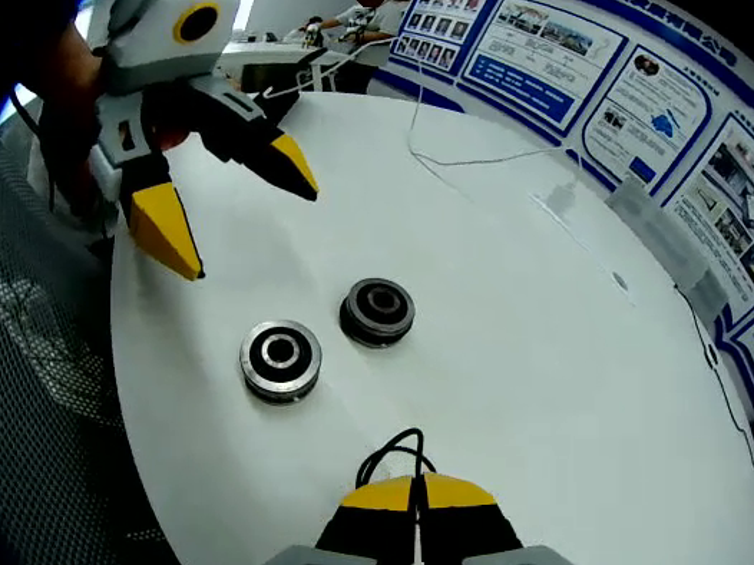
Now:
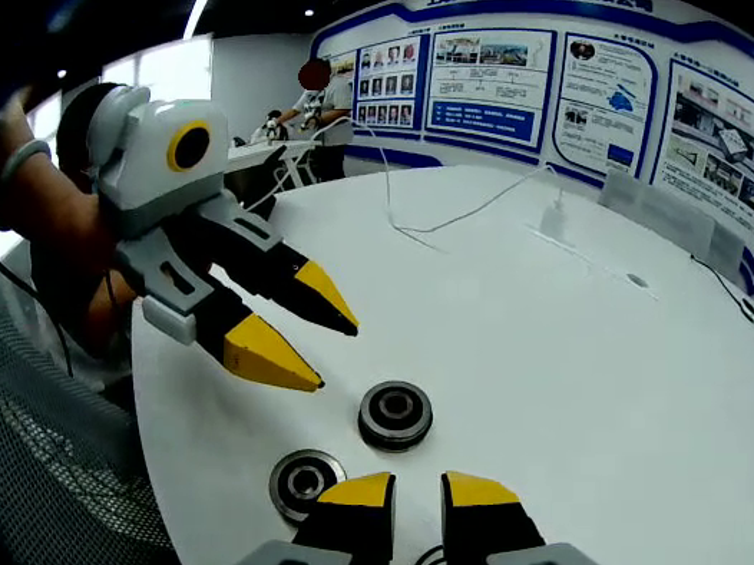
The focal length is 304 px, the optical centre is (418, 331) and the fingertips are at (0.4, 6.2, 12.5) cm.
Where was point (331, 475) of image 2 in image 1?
[308, 350]
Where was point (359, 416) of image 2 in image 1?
[343, 302]
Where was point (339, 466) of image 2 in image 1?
[316, 344]
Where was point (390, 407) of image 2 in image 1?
[377, 301]
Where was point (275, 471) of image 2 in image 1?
[251, 334]
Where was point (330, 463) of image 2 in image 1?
[308, 338]
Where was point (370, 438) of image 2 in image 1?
[350, 324]
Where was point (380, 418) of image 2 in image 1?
[365, 307]
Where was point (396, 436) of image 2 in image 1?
[376, 328]
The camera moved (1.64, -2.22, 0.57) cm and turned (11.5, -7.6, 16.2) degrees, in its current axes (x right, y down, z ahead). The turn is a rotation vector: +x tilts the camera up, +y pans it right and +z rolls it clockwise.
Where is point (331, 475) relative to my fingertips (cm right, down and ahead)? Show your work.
In image 1: (308, 350)
Lens distortion: too large to triangulate
Estimated depth ~ 13.3 cm
Right of the camera ~ -4.2 cm
Down from the camera ~ 7.1 cm
From the fingertips = (right, down, depth) - fingertips = (-4.2, 7.1, 13.3) - (0.4, 6.2, 12.5) = (-4.6, 0.9, 0.8) cm
Would closing now pinch that exact spot? maybe
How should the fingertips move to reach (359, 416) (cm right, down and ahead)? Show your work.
In image 1: (343, 302)
Lens distortion: too large to triangulate
Estimated depth ~ 17.4 cm
Right of the camera ~ -3.5 cm
Down from the camera ~ 5.1 cm
From the fingertips = (right, down, depth) - fingertips = (-3.5, 5.1, 17.4) - (0.4, 6.2, 12.5) = (-3.9, -1.1, 4.9) cm
Would closing now pinch that exact spot? no
